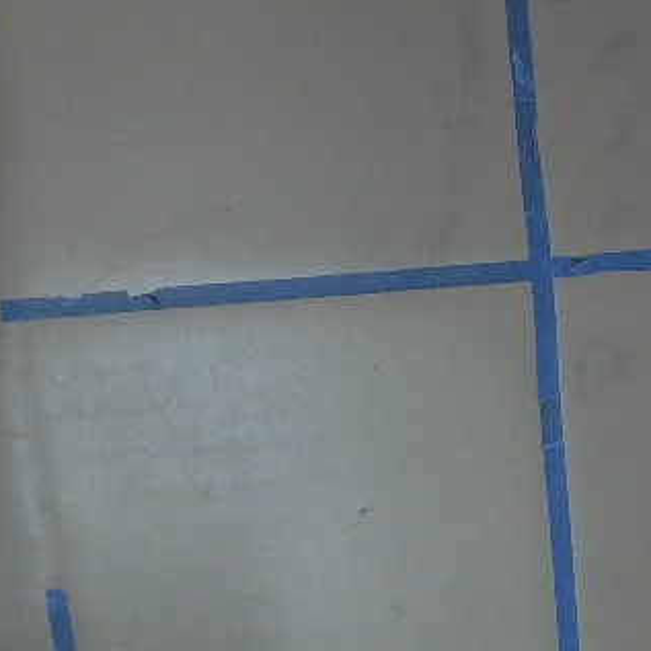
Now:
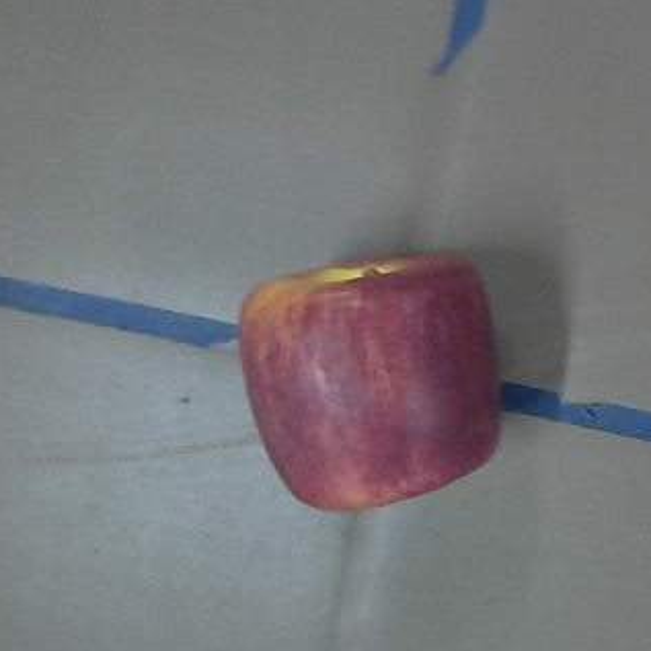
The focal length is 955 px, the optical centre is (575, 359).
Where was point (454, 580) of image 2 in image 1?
[105, 444]
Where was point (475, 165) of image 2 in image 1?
[11, 144]
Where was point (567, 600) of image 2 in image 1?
[188, 435]
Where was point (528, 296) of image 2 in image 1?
[81, 226]
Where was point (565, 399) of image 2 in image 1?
[133, 294]
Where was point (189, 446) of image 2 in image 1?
out of view
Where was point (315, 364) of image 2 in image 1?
out of view
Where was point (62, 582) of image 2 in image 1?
out of view
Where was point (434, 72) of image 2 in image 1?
out of view
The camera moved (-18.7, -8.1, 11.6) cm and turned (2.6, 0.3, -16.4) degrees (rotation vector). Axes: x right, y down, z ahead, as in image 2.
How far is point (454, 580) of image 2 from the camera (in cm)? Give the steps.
In image 1: (105, 444)
Lens distortion: small
With the camera's turn undone = (105, 444) rotated by (-2.6, -0.3, 16.4) degrees = (87, 350)
Disparity in x = 87 - 454 = -367 px
Pixels from centre = 87 - 575 = -488 px
Depth = (focal length * move right - pixels from centre * move ahead) / disparity = (955 * (-18.7) - (-488) * 11.6) / (-367) = (-17858.5 - (-5660.8)) / (-367) = -12197.7 / (-367) = 33.2 cm
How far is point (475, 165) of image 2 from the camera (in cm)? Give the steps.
In image 1: (11, 144)
Lens distortion: small
With the camera's turn undone = (11, 144) rotated by (-2.6, -0.3, 16.4) degrees = (88, 39)
Disparity in x = 88 - 475 = -387 px
Pixels from centre = 88 - 575 = -487 px
Depth = (focal length * move right - pixels from centre * move ahead) / disparity = (955 * (-18.7) - (-487) * 11.6) / (-387) = (-17858.5 - (-5649.2)) / (-387) = -12209.3 / (-387) = 31.5 cm
